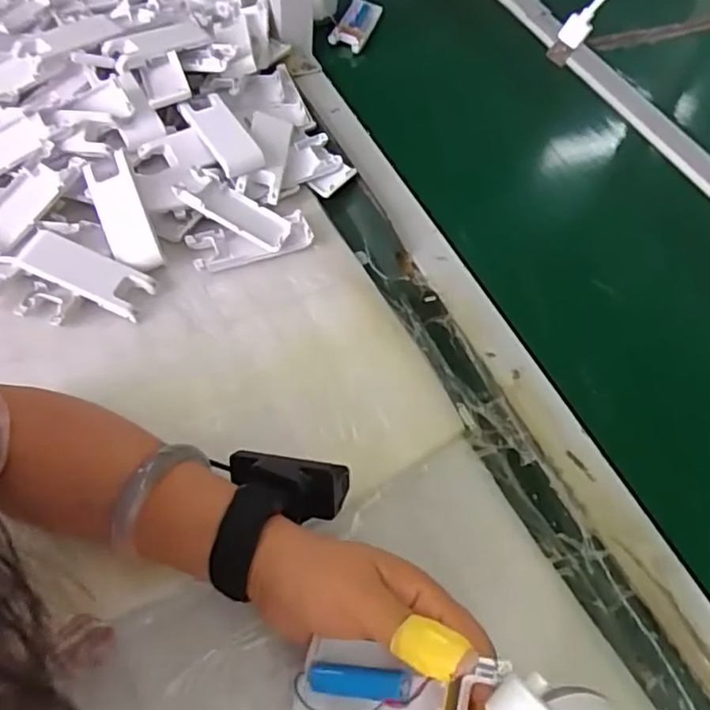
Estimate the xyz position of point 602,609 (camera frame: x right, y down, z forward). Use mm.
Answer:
(160, 164, 404)

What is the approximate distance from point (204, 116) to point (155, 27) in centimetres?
14.1

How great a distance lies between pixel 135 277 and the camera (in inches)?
19.84

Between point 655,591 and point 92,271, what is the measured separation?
18.66 inches

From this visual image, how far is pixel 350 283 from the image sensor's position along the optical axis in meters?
0.532

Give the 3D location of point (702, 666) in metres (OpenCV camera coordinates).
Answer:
(0.215, 0.193, 0.388)

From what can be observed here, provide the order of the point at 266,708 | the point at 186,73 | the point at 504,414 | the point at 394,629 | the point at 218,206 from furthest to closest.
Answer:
the point at 186,73
the point at 218,206
the point at 504,414
the point at 266,708
the point at 394,629

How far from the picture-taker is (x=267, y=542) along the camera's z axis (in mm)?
319

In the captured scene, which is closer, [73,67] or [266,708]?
[266,708]

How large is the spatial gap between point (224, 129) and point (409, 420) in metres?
0.314

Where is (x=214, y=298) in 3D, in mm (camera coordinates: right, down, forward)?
(-115, -46, 511)

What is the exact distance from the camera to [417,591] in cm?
30.0

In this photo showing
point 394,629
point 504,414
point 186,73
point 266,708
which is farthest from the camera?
point 186,73

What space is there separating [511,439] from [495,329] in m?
0.105

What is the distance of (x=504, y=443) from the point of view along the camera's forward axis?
0.468 meters

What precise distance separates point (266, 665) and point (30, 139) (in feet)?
1.490

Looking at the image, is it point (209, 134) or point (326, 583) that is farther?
point (209, 134)

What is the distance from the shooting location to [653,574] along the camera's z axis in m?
0.418

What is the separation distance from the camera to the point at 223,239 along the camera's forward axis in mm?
545

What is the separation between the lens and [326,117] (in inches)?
26.57

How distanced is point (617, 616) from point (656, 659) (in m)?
0.031

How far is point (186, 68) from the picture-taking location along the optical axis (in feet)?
1.995

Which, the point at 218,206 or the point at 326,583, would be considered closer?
the point at 326,583
